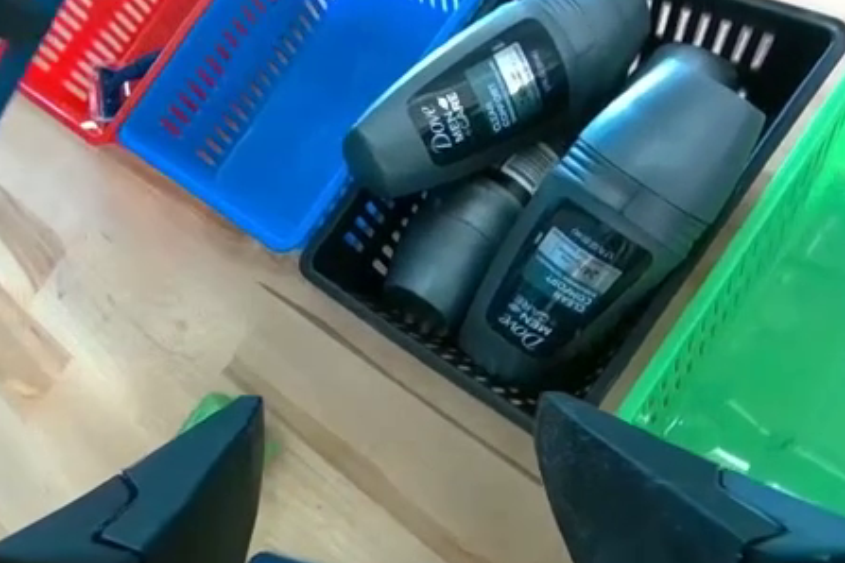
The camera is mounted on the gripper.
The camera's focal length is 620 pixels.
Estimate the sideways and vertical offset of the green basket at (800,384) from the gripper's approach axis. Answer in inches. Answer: It's 5.5 inches to the right and 1.4 inches down.
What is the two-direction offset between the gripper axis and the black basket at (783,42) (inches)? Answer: The sideways and vertical offset from the gripper's axis to the black basket at (783,42) is 4.9 inches to the right and 2.8 inches up.
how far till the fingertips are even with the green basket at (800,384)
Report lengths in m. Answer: That'd be 0.092 metres.
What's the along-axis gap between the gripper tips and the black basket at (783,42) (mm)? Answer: I'd say 117 millimetres.
